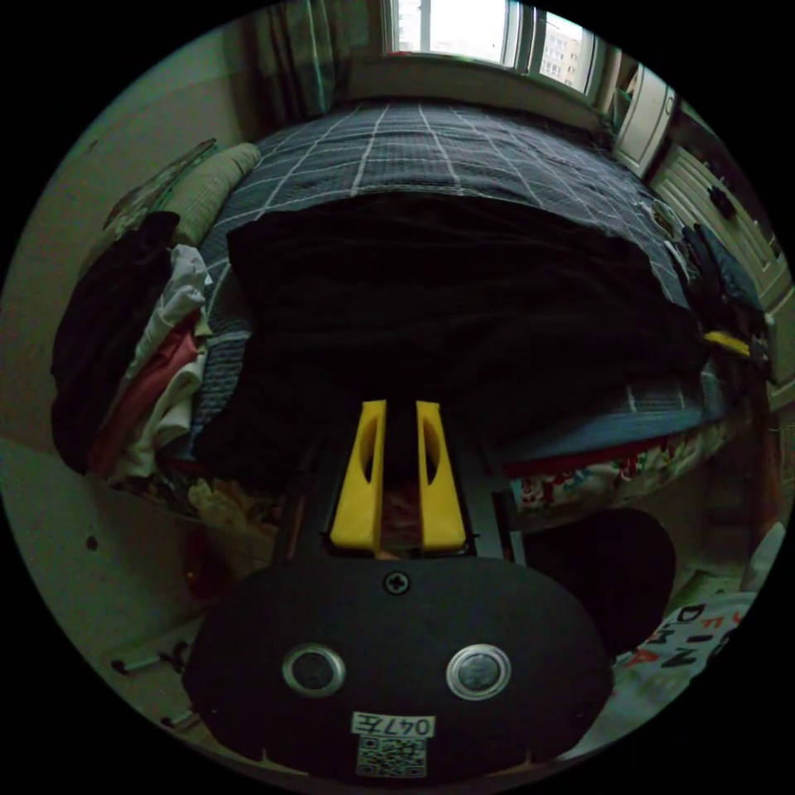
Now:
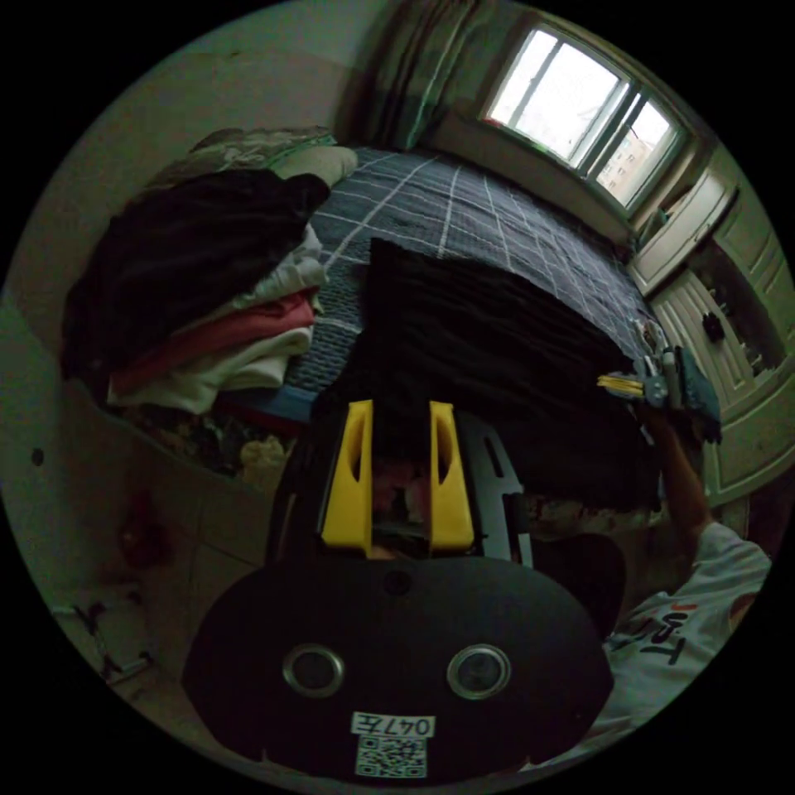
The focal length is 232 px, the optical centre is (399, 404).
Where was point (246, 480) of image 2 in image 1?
[205, 520]
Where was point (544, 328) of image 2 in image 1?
[512, 229]
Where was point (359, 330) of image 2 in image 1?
[249, 334]
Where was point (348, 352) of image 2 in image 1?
[241, 366]
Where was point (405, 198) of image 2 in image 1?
[315, 158]
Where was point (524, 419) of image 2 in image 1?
[493, 371]
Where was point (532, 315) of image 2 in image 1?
[488, 219]
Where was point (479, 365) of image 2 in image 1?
[396, 315]
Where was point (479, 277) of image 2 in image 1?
[402, 199]
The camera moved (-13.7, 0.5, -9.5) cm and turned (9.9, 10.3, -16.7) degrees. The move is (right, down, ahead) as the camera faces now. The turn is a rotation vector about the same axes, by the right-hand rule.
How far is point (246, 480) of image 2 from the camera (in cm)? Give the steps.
Match in image 1: (205, 520)
Lens distortion: too large to triangulate
Depth ≈ 23.6 cm
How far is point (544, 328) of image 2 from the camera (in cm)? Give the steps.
Match in image 1: (512, 229)
Lens distortion: too large to triangulate
Depth ≈ 43.3 cm
